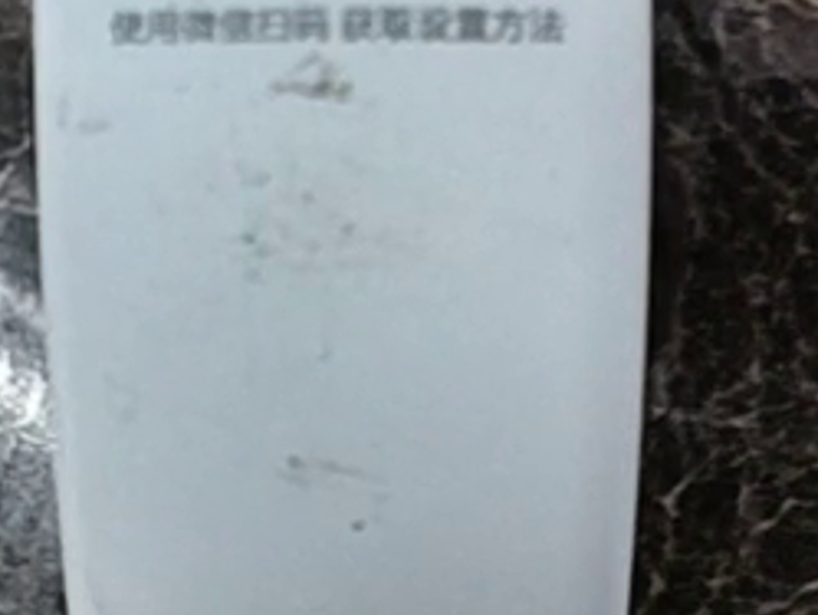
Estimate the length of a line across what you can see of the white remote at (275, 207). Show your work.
Actual span ≈ 3.4 cm
Endpoints: (44, 207), (645, 207)
Span in pixels = 645 − 44 = 601 px
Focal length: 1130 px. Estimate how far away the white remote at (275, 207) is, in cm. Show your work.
Depth = focal length × actual span / span in pixels = 1130 × 3.4 / 601 = 6.4 cm
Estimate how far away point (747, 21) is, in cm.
8.3
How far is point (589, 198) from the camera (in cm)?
6.0
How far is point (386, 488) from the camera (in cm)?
6.3
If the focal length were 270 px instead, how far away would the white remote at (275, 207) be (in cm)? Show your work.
Depth = focal length × actual span / span in pixels = 270 × 3.4 / 601 = 1.5 cm
